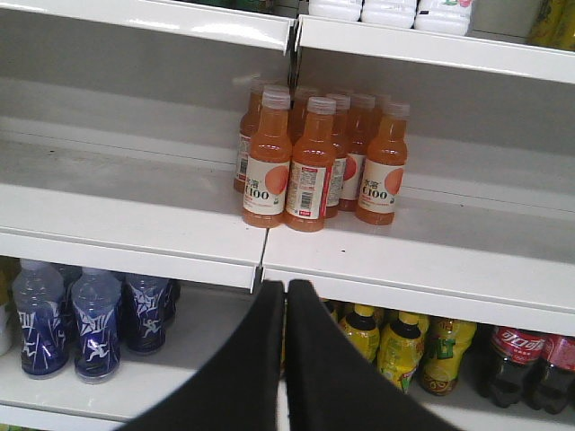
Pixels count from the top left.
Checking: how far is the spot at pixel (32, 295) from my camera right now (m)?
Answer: 0.671 metres
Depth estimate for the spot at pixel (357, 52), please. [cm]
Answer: 45.4 centimetres
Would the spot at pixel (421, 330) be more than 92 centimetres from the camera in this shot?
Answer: No
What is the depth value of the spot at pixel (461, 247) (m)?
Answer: 0.698 metres
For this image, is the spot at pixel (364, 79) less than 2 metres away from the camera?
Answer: Yes
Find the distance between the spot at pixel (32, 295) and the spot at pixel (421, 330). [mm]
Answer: 591 millimetres
